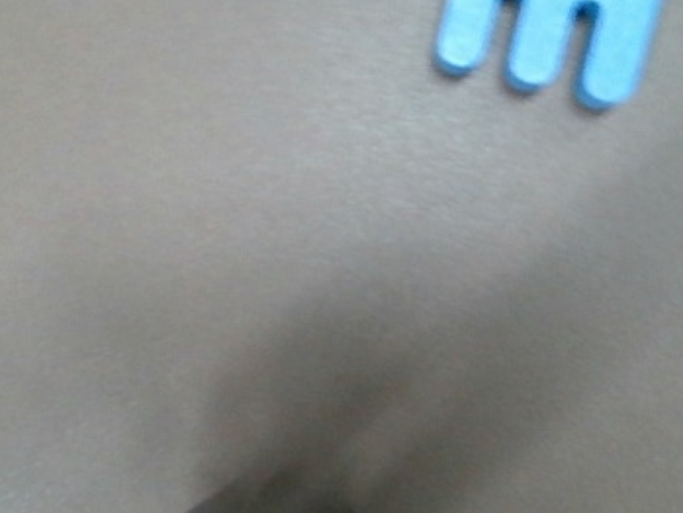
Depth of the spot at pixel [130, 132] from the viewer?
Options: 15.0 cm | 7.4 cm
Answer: 15.0 cm
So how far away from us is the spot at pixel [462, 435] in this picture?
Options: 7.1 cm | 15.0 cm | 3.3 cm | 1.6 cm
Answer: 15.0 cm
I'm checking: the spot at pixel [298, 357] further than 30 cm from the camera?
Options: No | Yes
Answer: No
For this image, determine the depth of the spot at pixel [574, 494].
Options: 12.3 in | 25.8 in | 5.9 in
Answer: 5.9 in
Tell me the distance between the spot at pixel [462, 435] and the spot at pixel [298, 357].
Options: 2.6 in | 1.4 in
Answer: 1.4 in
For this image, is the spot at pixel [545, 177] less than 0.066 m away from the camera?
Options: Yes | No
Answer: No
